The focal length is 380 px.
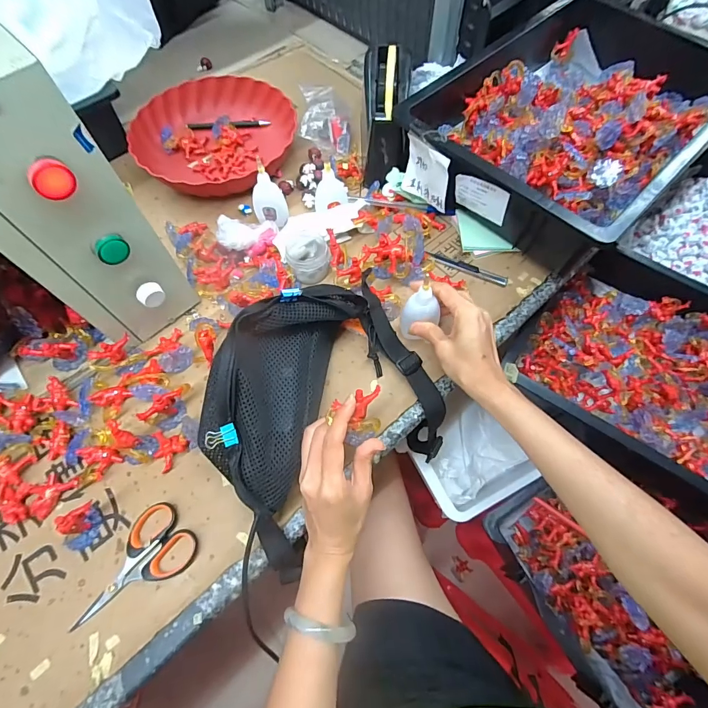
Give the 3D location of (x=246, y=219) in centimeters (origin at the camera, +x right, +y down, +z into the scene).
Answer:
(-15.8, -19.7, 56.6)

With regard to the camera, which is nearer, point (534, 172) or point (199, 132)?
point (534, 172)

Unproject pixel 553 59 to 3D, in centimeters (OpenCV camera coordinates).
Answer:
(34.8, -51.6, 67.3)

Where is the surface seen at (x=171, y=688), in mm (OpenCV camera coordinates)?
(-465, 855, 983)

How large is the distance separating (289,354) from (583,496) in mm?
292

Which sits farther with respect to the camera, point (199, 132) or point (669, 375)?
point (199, 132)

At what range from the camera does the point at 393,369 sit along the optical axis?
0.444m

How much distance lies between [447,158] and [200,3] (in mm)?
778

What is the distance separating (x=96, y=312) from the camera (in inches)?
15.98

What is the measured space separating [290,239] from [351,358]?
0.605 ft

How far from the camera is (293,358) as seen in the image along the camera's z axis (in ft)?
1.280

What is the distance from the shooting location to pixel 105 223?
35.1 centimetres

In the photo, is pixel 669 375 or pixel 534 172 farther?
pixel 669 375

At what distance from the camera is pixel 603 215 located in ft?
1.638

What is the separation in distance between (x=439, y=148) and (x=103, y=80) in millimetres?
480

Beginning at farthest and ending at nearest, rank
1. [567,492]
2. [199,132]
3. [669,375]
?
1. [199,132]
2. [669,375]
3. [567,492]

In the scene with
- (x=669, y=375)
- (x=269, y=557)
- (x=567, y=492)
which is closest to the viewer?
(x=567, y=492)

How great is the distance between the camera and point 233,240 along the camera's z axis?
0.494m

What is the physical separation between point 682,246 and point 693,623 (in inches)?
33.08

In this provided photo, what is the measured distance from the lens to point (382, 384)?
0.443m

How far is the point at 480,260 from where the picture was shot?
51.9 centimetres

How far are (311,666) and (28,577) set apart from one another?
0.285 m

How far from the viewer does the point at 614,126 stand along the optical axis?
47.8 centimetres
